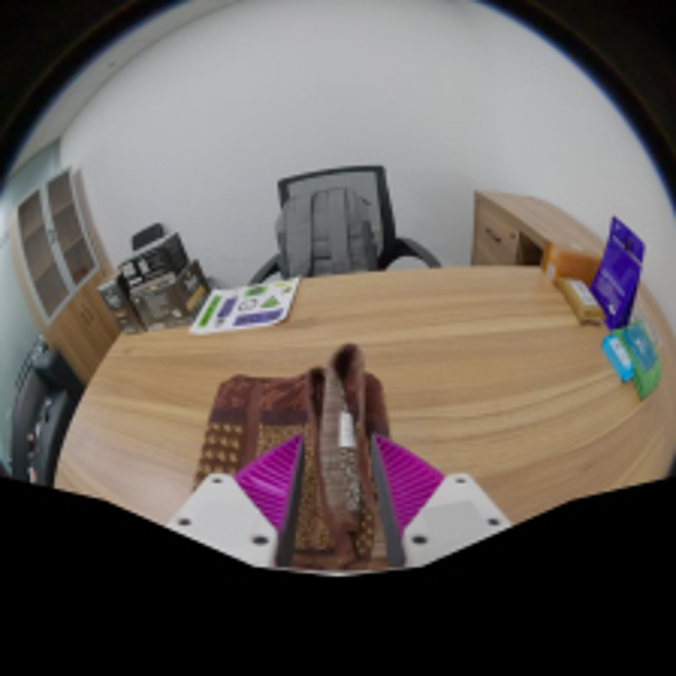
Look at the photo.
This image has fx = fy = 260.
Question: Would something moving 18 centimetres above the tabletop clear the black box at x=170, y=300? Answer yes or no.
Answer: yes

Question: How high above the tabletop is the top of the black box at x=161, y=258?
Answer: It reaches 16.0 centimetres.

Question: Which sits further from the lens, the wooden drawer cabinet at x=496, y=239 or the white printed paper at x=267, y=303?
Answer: The wooden drawer cabinet is further away.

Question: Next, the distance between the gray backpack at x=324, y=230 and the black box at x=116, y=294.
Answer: Estimated: 63.3 centimetres.

